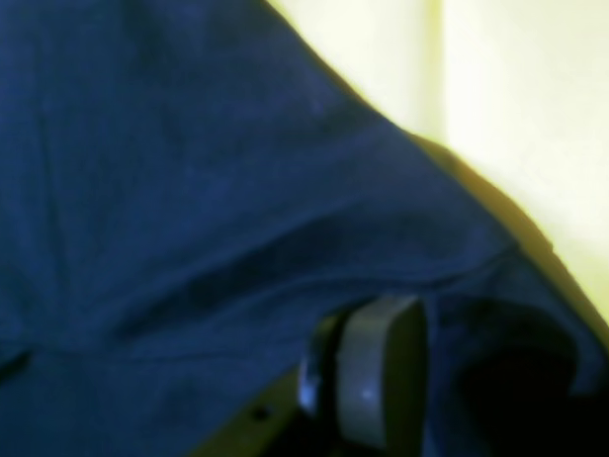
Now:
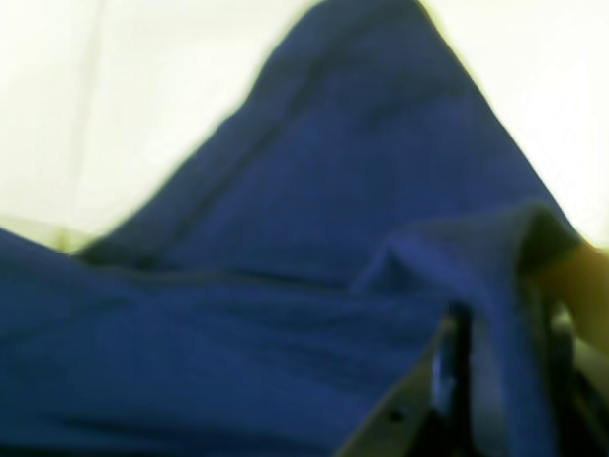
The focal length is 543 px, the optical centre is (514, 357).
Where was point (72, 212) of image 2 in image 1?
out of view
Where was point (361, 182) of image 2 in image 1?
out of view
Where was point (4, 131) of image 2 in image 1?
out of view
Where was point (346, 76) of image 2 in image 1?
out of view
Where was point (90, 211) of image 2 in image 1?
out of view
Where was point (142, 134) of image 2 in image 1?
out of view
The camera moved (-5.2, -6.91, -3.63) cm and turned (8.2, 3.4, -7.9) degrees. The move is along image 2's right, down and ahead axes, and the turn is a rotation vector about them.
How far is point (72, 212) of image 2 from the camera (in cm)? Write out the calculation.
Same point in image 1: out of view, so can't triangulate
Depth by eye ≈ 23.6 cm
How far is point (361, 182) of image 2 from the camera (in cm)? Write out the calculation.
Same point in image 1: out of view, so can't triangulate
Depth by eye ≈ 17.2 cm
